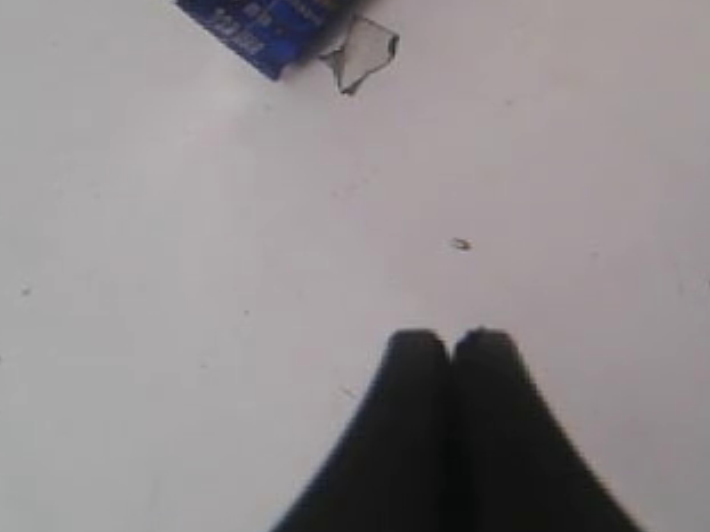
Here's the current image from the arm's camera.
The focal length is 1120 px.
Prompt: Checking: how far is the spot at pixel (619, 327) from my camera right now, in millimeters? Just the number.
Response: 214

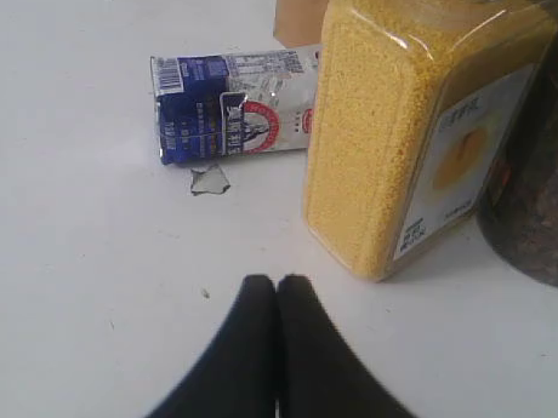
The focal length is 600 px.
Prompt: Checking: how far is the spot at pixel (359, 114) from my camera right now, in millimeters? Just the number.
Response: 222

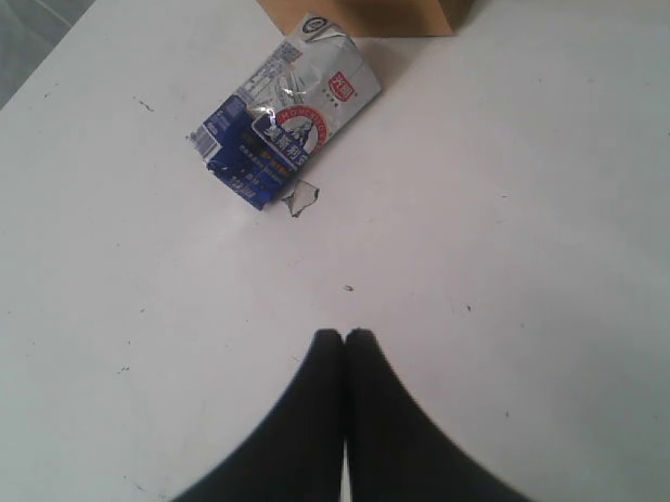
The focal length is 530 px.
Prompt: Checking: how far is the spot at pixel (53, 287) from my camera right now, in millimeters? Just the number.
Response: 373

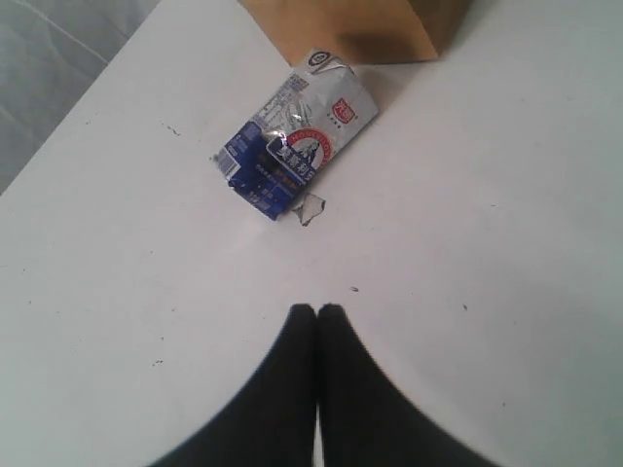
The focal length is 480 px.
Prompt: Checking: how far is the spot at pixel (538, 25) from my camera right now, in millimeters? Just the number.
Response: 273

